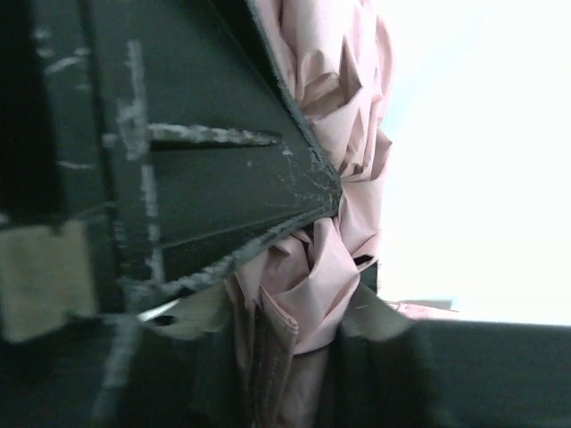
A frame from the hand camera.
Could you estimate how far the spot at pixel (x=248, y=231) is from the camera? Round it. Answer: 3 inches
Would you say the spot at pixel (x=321, y=227) sits under 5 inches away from the camera? Reply YES or NO. Answer: YES
Estimate the distance from the camera to the spot at pixel (x=442, y=37). Round it. Answer: 7 inches
Check whether the distance from the camera to the spot at pixel (x=534, y=376) exceeds 0.7 inches. Reply YES or NO. Answer: YES
Measure how far the spot at pixel (x=534, y=376) and the spot at pixel (x=321, y=227) are from each other. Round it. Answer: 3 inches
how far is the spot at pixel (x=462, y=44) from the spot at pixel (x=529, y=224) in real life
Round it. Answer: 4 inches
The spot at pixel (x=462, y=44) — depth? Round it. Answer: 7 inches
